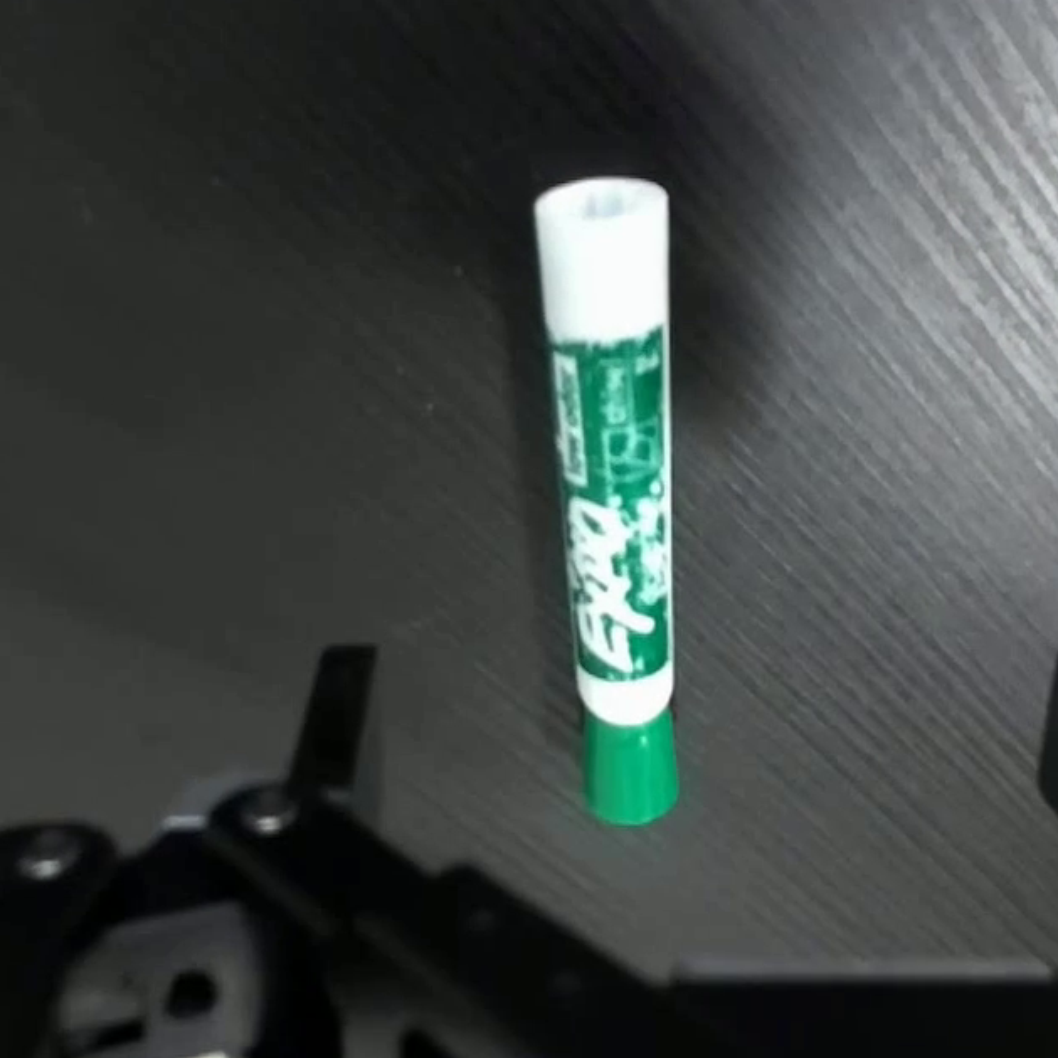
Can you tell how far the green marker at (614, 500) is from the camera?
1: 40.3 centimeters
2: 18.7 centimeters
2
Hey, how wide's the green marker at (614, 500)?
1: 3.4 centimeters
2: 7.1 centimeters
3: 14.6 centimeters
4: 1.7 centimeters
4
